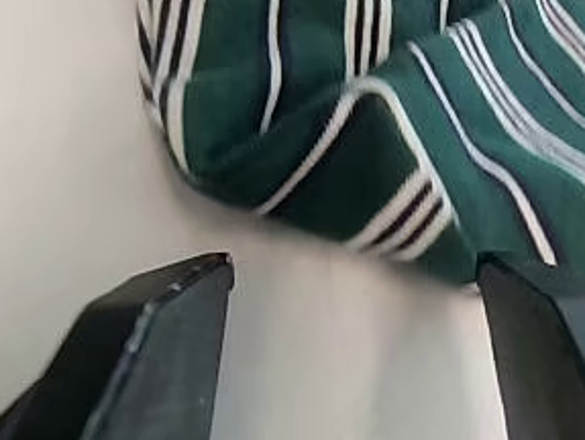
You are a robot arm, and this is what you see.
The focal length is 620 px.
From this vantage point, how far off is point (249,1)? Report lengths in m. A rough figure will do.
about 0.12 metres
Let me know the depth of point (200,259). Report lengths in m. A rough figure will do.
about 0.10 metres
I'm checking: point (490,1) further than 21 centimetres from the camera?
no
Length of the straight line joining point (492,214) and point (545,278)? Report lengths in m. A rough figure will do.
about 0.03 metres
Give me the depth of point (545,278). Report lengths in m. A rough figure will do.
about 0.09 metres
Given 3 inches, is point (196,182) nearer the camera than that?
no
